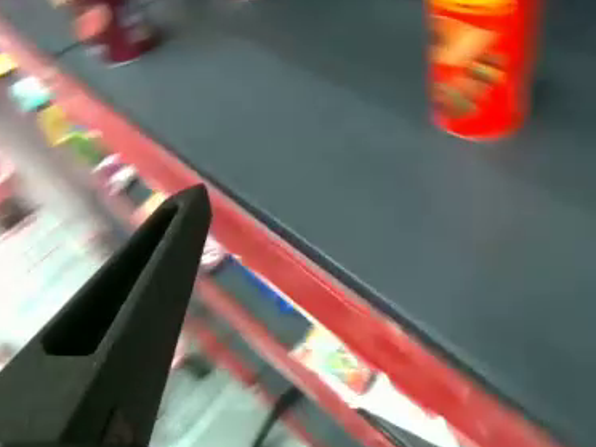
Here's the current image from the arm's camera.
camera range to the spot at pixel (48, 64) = 23.2 in
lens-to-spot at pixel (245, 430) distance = 49.3 in
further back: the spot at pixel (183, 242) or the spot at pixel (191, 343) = The spot at pixel (191, 343)
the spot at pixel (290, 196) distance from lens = 15.2 in
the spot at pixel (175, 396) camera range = 53.7 in
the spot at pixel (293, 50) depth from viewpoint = 20.0 in
